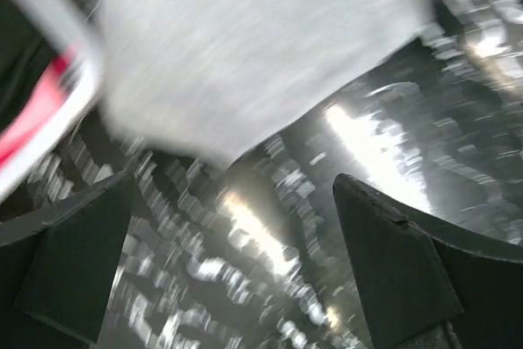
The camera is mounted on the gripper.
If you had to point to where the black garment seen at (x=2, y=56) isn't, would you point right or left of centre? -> Right
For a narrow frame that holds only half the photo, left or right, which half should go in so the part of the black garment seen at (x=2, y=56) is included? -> Left
